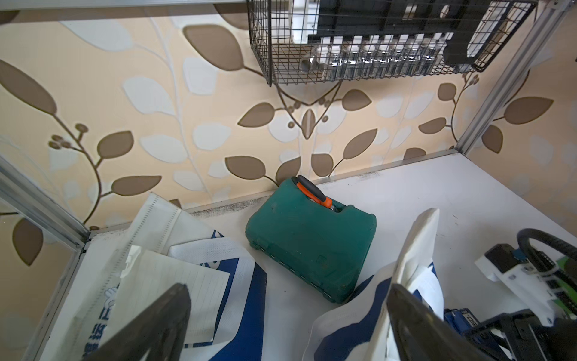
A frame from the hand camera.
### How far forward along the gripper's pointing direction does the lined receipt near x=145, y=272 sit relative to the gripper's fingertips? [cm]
6 cm

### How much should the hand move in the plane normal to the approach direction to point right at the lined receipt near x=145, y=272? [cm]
13 cm to the left, then 6 cm down

